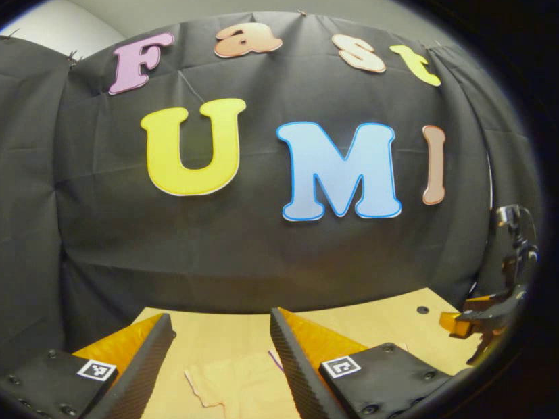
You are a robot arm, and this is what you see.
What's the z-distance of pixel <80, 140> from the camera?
60cm
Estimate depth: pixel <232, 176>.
66cm
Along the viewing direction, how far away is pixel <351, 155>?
69cm
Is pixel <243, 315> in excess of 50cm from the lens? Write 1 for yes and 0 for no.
1
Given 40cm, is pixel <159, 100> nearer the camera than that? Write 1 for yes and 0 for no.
0
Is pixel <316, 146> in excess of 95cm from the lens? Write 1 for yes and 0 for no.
0
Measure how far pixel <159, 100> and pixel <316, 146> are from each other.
64cm
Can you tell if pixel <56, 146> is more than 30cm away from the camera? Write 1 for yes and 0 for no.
1
